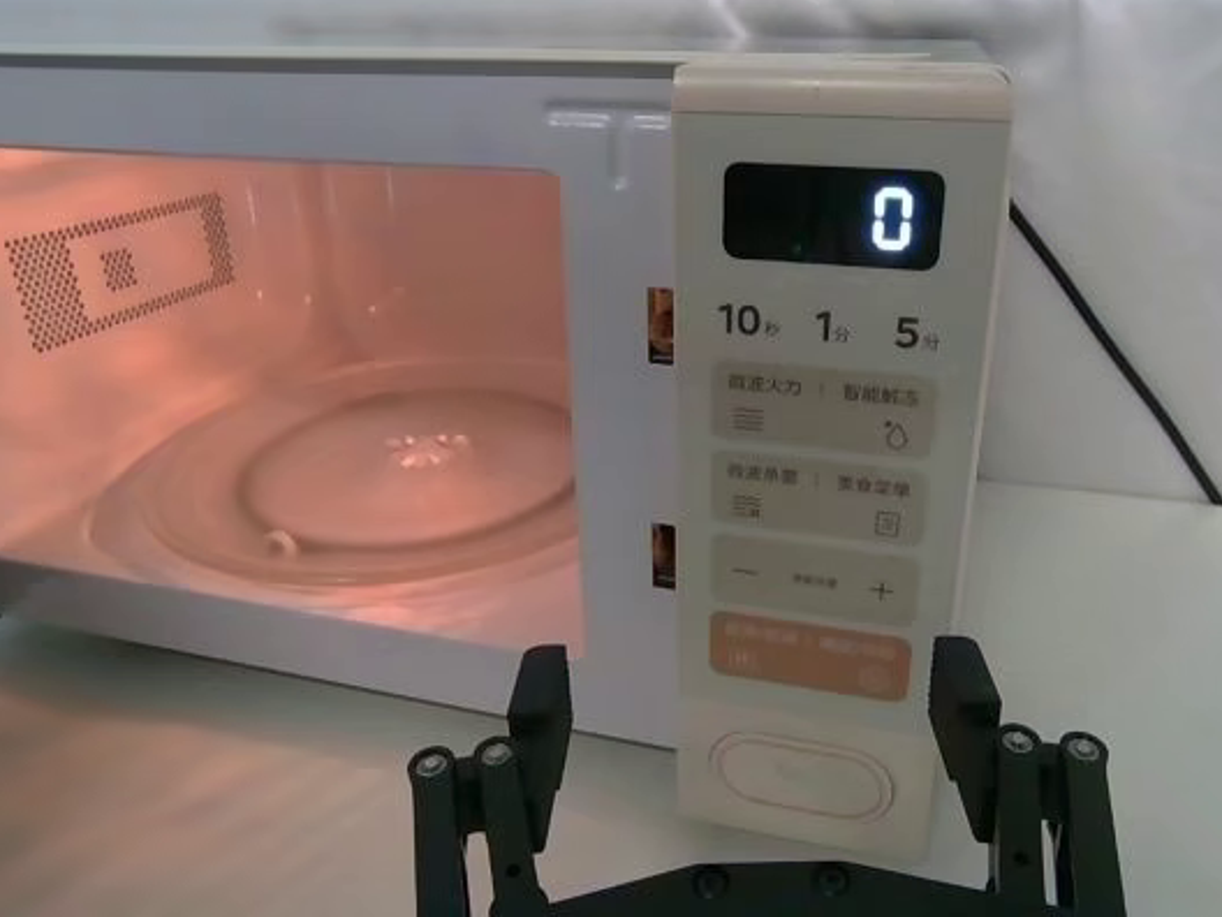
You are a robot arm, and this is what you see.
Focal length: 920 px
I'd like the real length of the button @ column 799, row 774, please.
0.057 meters
